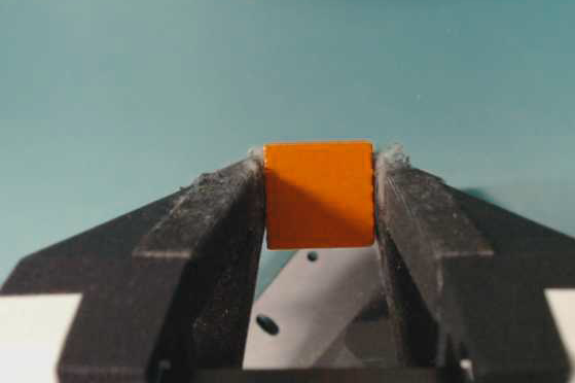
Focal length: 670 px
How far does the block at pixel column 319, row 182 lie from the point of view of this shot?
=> That's 15 centimetres.
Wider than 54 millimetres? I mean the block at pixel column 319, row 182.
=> No
